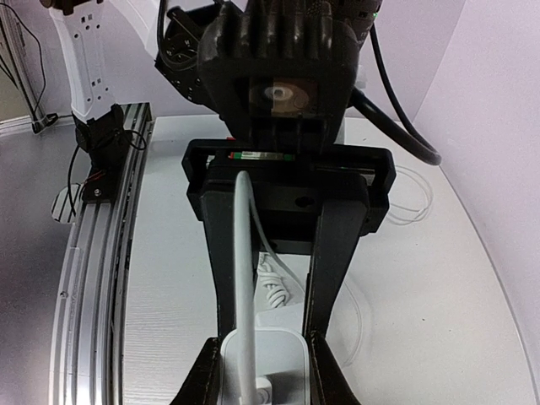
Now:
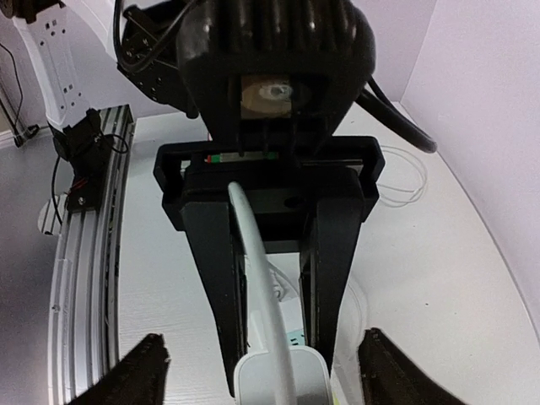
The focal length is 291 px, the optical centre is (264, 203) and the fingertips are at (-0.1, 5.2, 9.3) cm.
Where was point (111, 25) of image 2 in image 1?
[155, 24]
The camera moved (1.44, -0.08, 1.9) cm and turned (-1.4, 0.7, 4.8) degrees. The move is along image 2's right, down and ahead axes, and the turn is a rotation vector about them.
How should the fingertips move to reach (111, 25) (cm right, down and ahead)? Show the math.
Same point in image 1: (155, 24)
Lens distortion: too large to triangulate
Depth ≈ 16.7 cm
Right of the camera ≈ -11.3 cm
Down from the camera ≈ -13.1 cm
From the fingertips = (right, down, depth) - fingertips = (-11.3, -13.1, 16.7) - (-0.1, 5.2, 9.3) = (-11.2, -18.3, 7.4) cm
Between the fingers? no
